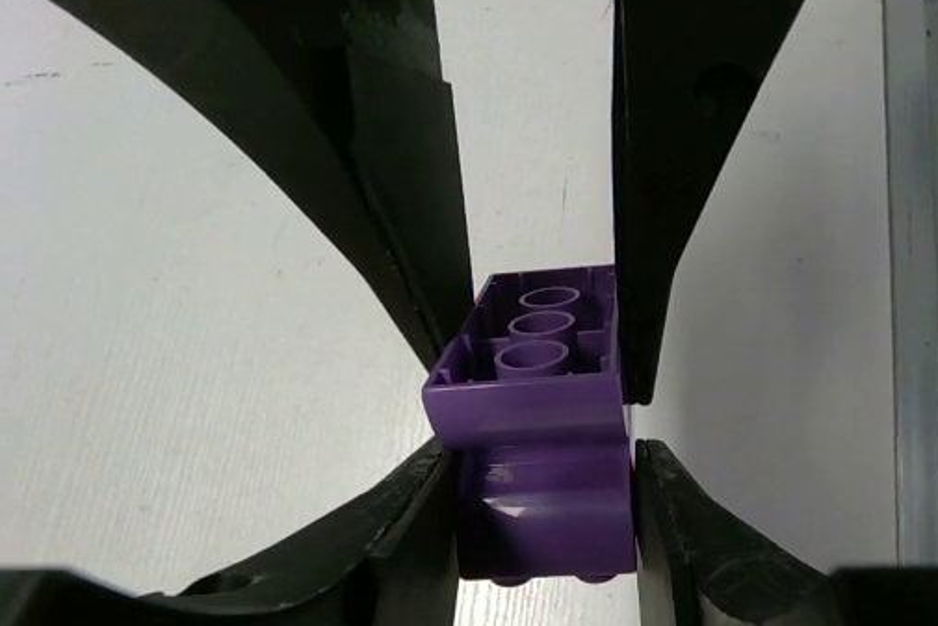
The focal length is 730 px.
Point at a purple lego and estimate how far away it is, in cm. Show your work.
Location: (524, 391)
Edges: (438, 437), (625, 421)
Size in the image = sqrt((625 - 438)^2 + (437 - 421)^2) = 188 px
Physical size: about 3.2 cm
Distance from the camera = focal length * physical size / size in the image = 730 * 3.2 / 188 = 12.4 cm
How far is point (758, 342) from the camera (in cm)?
33.4
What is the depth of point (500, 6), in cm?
39.9
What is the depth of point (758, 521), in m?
0.314
